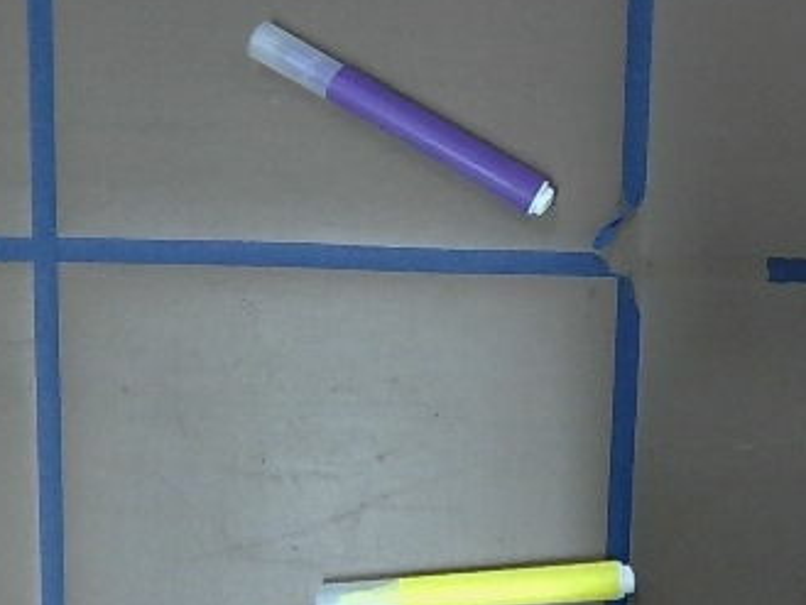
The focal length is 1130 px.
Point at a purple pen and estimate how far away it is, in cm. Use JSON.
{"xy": [400, 121], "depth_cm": 45.0}
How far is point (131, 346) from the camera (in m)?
0.470
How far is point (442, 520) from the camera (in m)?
0.478
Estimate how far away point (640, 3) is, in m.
0.451
